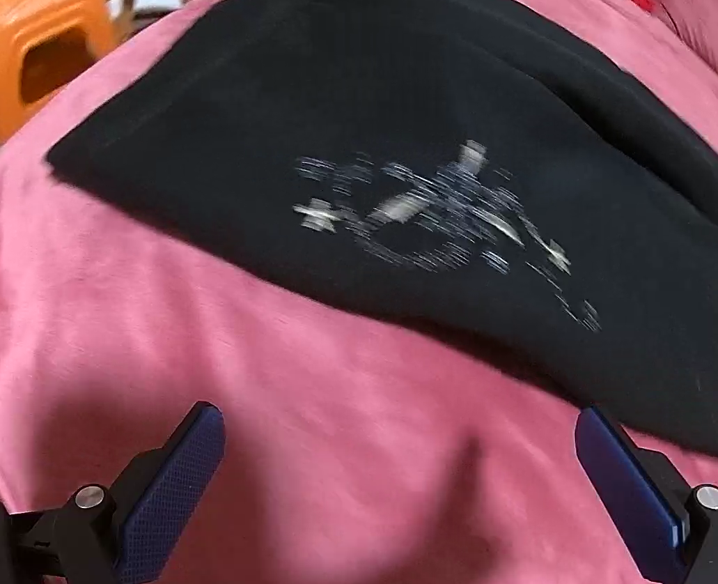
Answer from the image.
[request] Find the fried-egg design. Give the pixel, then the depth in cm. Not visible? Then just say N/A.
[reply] N/A
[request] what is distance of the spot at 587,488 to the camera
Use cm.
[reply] 14.4
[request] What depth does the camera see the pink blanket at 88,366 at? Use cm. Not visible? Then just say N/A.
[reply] 11.6
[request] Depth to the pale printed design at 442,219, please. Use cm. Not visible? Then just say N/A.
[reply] 17.0
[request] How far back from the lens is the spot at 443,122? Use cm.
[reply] 19.4
